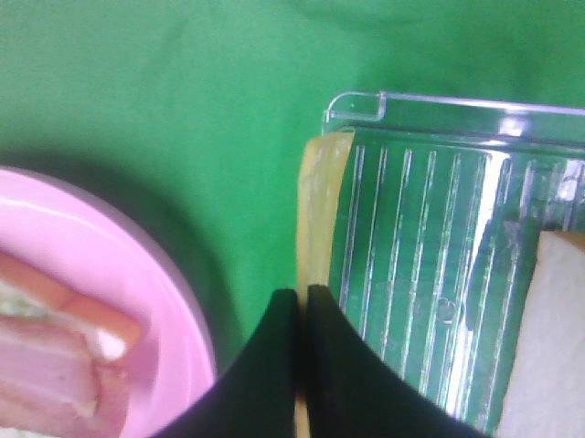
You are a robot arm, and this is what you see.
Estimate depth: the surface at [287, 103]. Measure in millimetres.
Looks like 225 millimetres.
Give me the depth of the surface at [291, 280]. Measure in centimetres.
Somewhere near 23.9 centimetres.
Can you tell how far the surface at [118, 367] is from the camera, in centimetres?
23.0 centimetres, roughly.
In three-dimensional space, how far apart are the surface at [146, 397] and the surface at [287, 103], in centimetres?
Somewhere around 17.6 centimetres.
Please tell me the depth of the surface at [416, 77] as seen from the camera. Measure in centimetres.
21.8 centimetres, roughly.
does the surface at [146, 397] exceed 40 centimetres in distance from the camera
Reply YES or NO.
NO
